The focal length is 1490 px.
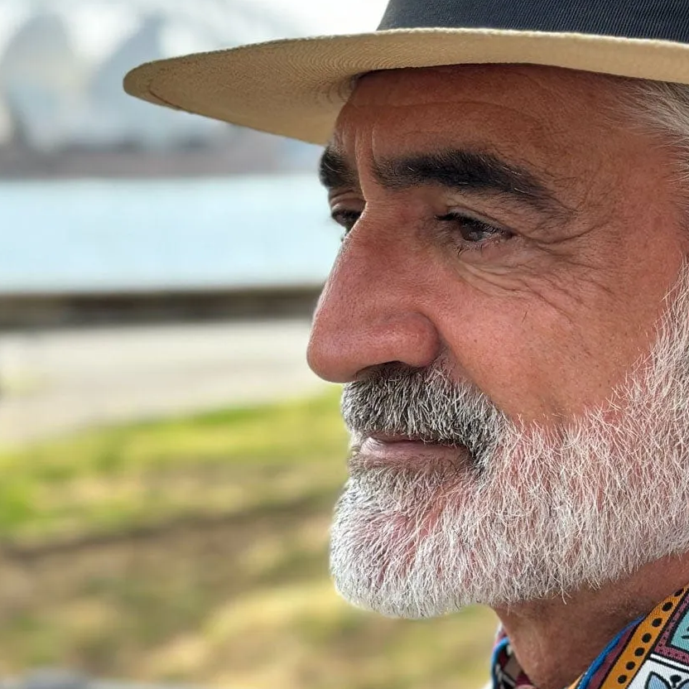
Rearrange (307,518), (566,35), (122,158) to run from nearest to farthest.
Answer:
(566,35) < (307,518) < (122,158)

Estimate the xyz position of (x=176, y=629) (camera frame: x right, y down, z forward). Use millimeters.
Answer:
(-908, 1546, 8010)

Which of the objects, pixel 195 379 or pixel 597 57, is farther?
pixel 195 379

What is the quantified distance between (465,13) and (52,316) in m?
18.7

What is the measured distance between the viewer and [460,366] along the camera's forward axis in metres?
1.47

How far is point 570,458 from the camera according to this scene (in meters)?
1.46

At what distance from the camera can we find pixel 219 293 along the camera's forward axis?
20858 millimetres

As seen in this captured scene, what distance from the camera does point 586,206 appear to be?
4.83 feet

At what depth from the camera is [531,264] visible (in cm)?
147

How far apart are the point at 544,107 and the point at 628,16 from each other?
139 mm

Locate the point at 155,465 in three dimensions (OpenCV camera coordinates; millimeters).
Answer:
(-1515, 971, 11870)

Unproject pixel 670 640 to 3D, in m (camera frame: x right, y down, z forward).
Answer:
(0.29, 0.26, 1.33)

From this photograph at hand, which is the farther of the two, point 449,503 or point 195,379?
point 195,379

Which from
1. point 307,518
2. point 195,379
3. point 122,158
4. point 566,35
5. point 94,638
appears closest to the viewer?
point 566,35

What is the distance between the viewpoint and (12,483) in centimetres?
1150

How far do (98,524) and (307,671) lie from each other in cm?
369

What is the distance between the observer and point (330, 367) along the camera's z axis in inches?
59.2

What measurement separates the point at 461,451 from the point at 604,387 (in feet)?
0.50

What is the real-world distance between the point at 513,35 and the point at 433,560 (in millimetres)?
510

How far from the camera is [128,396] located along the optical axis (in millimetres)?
15456

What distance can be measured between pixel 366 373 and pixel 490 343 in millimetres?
135

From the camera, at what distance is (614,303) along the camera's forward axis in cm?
147

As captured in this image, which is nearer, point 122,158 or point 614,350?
point 614,350
